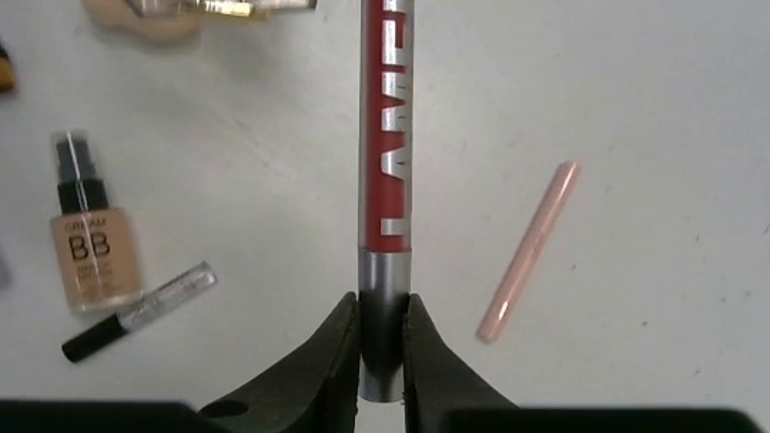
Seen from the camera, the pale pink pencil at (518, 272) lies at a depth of 38 cm.
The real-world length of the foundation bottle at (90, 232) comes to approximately 10 cm.
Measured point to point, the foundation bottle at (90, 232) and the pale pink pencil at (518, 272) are 26 cm apart.
